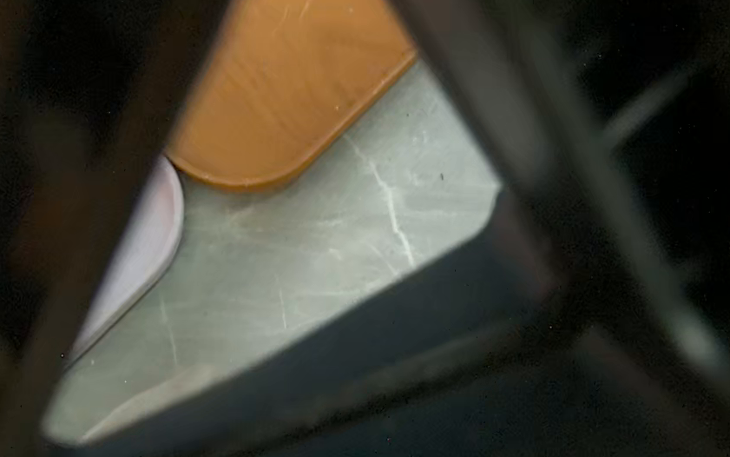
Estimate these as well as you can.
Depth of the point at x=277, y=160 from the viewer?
23.8 centimeters
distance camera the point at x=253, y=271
21.8 centimeters
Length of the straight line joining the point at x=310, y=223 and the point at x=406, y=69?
8.4 centimeters
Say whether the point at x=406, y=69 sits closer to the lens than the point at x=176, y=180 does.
Nope
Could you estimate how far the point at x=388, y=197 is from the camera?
23.7 centimeters
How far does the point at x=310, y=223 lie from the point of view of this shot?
22.9 centimeters
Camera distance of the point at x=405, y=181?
24.1 centimeters
